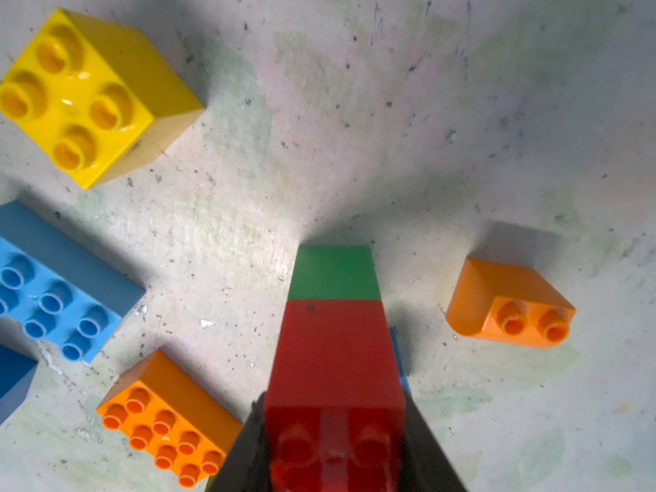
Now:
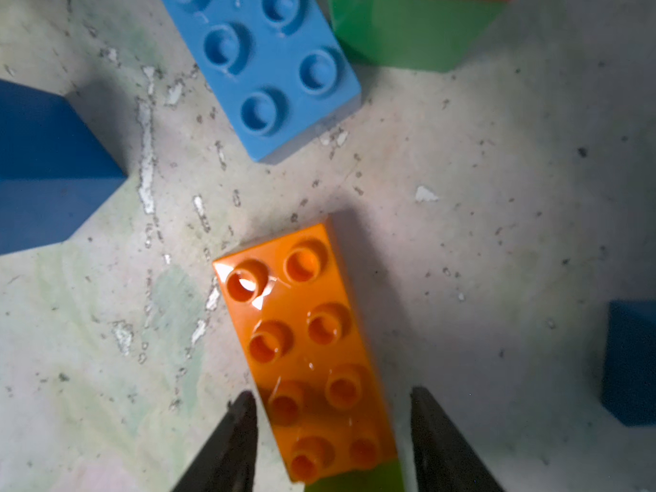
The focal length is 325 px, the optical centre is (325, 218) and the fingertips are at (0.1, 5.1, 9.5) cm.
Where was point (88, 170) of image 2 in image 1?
[12, 376]
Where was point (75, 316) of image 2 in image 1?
[52, 433]
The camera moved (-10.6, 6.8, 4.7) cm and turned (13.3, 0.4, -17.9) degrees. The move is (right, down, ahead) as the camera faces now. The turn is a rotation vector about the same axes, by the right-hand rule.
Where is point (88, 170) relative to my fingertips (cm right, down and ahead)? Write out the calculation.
Same point in image 1: (12, 376)
Lens distortion: small, but non-square pixels can throw off triangulation
Depth ≈ 9.0 cm
Right of the camera = (x − centre x) × depth ÷ focal length = (88 − 325) × 9.0 ÷ 325 = -6.6 cm
Down from the camera = (y − centre y) × depth ÷ focal length = (170 − 218) × 9.0 ÷ 325 = -1.3 cm
From the fingertips = (right, down, depth) − fingertips = (-6.6, -1.3, 9.0) − (0.1, 5.1, 9.5) = (-6.7, -6.4, -0.5) cm
If I closed now, would that point be between the fingertips? no
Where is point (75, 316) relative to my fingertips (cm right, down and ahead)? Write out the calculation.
Same point in image 1: (52, 433)
Lens distortion: small
Corrected for the turn = (52, 433) rotated by (-13.3, -0.4, 17.9) degrees = (-75, 441)
Disparity in x = -75 − 75 = -150 px
Pixels from centre = -75 − 325 = -400 px
Depth = (focal length × move right − pixels from centre × move ahead) ÷ disparity = (325 × (-10.6) − (-400) × 4.7) ÷ (-150) = (-3445 − (-1880)) ÷ (-150) = -1565 ÷ (-150) = 10.4 cm
Right of the camera ≈ -8.1 cm
Down from the camera ≈ 2.9 cm
From the fingertips = (right, down, depth) − fingertips = (-8.1, 2.9, 10.4) − (0.1, 5.1, 9.5) = (-8.2, -2.2, 0.9) cm
If I closed now, would that point be between the fingertips? no
